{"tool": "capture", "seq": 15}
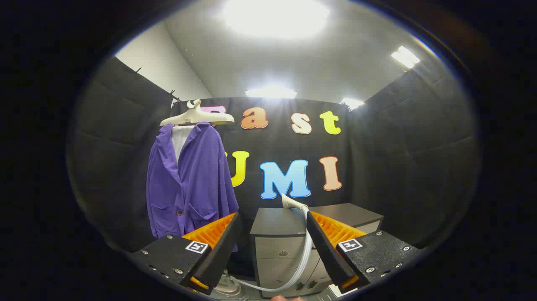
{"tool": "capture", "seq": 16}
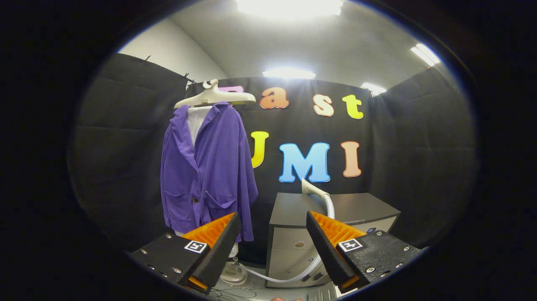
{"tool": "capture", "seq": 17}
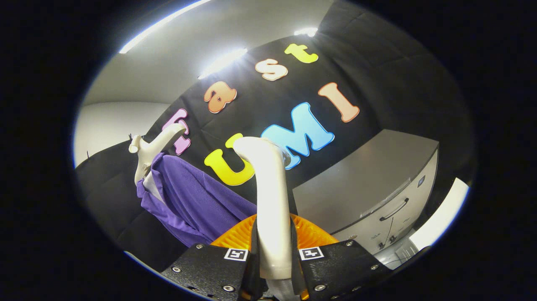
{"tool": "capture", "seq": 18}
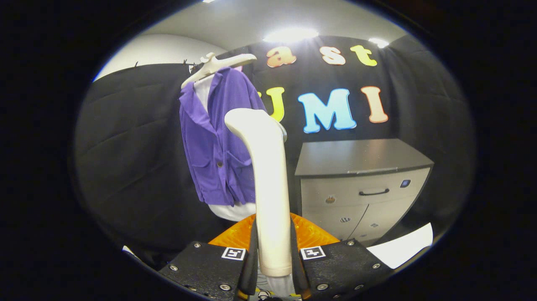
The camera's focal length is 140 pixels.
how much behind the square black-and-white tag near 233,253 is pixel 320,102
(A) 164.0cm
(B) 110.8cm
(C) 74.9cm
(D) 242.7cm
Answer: (C) 74.9cm
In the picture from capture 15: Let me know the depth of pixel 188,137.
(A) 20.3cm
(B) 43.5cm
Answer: (B) 43.5cm
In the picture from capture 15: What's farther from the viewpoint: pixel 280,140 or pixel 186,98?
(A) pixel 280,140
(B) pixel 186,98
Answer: (B) pixel 186,98
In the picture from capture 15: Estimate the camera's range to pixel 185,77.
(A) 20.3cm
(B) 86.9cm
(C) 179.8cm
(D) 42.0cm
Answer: (C) 179.8cm
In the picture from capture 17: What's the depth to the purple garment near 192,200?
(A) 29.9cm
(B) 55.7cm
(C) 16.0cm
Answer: (A) 29.9cm
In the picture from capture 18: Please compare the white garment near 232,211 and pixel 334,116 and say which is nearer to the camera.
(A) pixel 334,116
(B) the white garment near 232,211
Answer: (B) the white garment near 232,211
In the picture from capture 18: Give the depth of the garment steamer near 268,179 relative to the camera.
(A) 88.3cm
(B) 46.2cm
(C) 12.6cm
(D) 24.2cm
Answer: (C) 12.6cm
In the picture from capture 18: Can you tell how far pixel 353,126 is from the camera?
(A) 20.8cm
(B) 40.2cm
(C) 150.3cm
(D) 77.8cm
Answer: (D) 77.8cm
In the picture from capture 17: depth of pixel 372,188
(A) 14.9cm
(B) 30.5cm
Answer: (B) 30.5cm
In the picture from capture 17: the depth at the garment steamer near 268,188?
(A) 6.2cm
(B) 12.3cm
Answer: (B) 12.3cm
